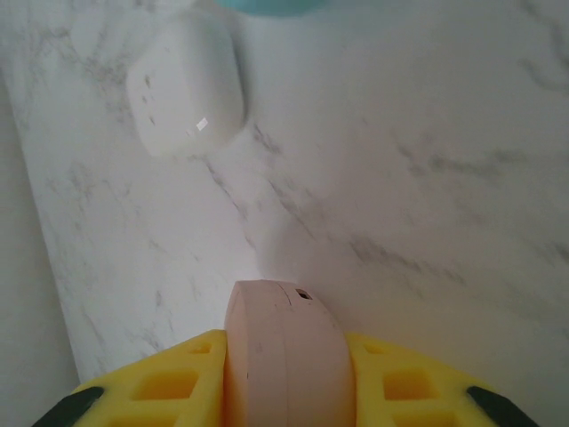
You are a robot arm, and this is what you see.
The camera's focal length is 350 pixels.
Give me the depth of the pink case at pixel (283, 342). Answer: 0.07 m
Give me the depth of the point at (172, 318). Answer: 0.21 m
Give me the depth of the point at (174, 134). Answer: 0.12 m
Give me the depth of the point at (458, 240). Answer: 0.07 m
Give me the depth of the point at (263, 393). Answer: 0.07 m
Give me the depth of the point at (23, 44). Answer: 0.38 m
